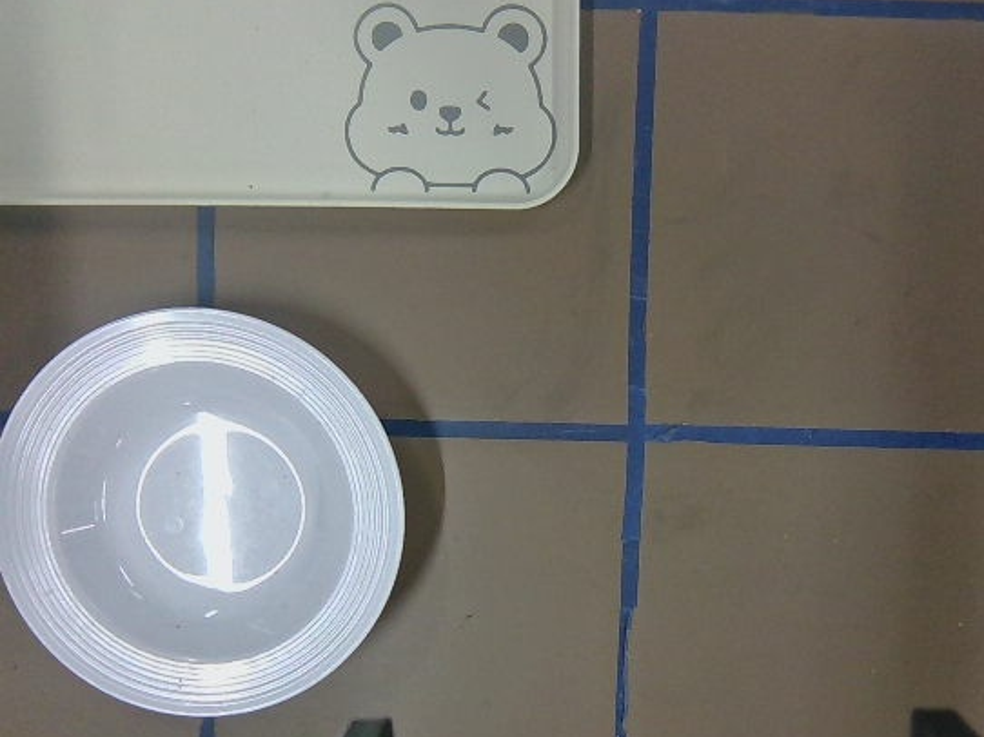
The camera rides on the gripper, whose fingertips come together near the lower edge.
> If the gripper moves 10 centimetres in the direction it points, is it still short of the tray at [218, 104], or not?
yes
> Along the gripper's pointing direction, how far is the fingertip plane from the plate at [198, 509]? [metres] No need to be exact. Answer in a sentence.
The axial distance from the jaws to the plate at [198, 509] is 0.32 metres.
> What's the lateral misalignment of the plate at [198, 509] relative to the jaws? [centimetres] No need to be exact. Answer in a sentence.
The lateral offset of the plate at [198, 509] from the gripper fingertips is 23 centimetres left.
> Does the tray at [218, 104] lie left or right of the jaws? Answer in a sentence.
Measured against the claw, the tray at [218, 104] lies left.
